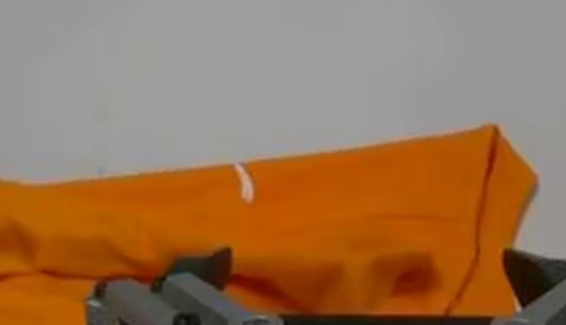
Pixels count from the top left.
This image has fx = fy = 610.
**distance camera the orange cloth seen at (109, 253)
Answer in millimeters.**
354 mm.

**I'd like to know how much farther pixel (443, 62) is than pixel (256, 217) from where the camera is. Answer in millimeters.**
59 mm.

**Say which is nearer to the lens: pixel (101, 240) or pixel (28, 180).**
Pixel (101, 240).

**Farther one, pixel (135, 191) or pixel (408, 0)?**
Pixel (408, 0).

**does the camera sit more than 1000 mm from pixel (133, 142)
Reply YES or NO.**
NO.

